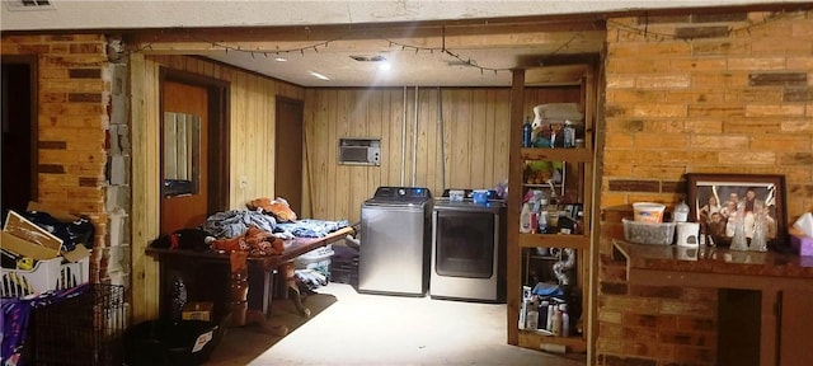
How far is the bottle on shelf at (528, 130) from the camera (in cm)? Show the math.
Edge pixels: (528, 116), (528, 147)
True span ≈ 21.0 cm
Span in the image = 147 - 116 = 31 px
Focal length ≈ 570 px
Depth = focal length · true span / span in the image = 570 · 21.0 / 31 = 386.1 cm
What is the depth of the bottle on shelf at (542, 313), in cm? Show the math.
Edge pixels: (543, 300), (541, 329)
True span ≈ 19.7 cm
Span in the image = √((543 - 541)² + (329 - 300)²) = 29 px
Depth = focal length · true span / span in the image = 570 · 19.7 / 29 = 387.2 cm
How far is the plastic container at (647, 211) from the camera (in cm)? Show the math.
Edge pixels: (632, 207), (665, 208)
True span ≈ 14.6 cm
Span in the image = √((665 - 632)² + (208 - 207)²) = 33 px
Depth = focal length · true span / span in the image = 570 · 14.6 / 33 = 252.2 cm
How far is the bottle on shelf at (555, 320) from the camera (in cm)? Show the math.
Edge pixels: (557, 305), (557, 335)
True span ≈ 20.4 cm
Span in the image = 335 - 305 = 30 px
Depth = focal length · true span / span in the image = 570 · 20.4 / 30 = 387.6 cm
